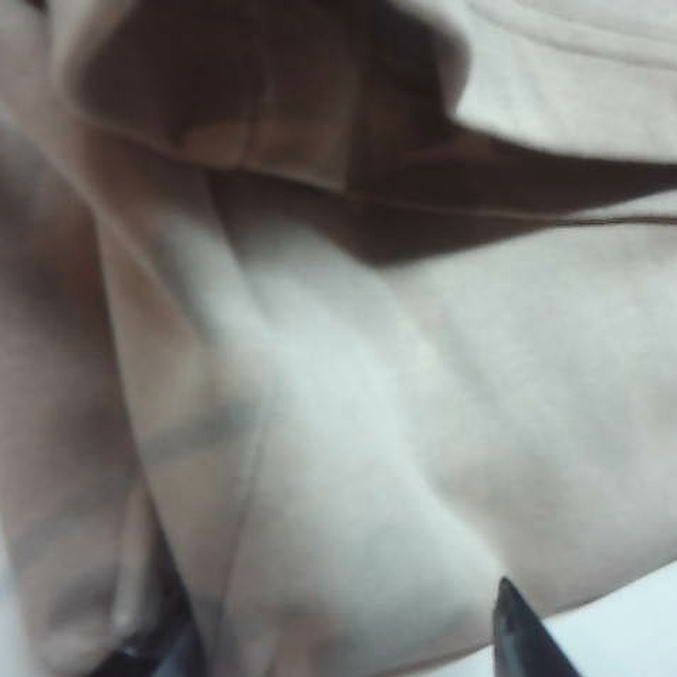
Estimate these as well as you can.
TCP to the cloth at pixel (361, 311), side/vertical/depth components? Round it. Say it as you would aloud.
Right by zero centimetres, up by three centimetres and forward by four centimetres.
